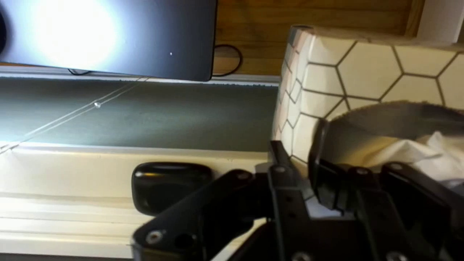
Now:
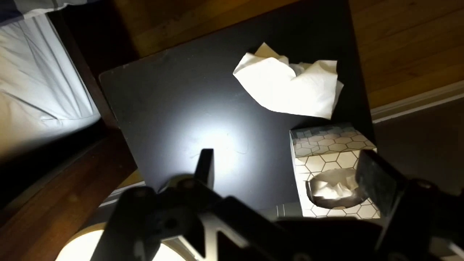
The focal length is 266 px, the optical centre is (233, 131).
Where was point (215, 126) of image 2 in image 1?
out of view
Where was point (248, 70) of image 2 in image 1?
out of view
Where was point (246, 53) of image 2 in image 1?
out of view
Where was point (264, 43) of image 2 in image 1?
out of view
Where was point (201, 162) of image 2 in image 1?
on the gripper
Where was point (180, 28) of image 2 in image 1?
out of view
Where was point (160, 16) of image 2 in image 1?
out of view
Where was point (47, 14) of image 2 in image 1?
out of view
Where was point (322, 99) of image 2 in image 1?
out of view
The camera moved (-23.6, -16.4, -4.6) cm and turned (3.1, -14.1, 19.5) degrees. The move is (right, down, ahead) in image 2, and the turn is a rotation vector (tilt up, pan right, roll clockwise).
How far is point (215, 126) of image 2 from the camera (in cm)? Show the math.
Match in image 1: out of view, so can't triangulate
Estimated depth ≈ 52.2 cm
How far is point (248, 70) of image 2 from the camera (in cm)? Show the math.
Match in image 1: out of view, so can't triangulate
Estimated depth ≈ 44.9 cm
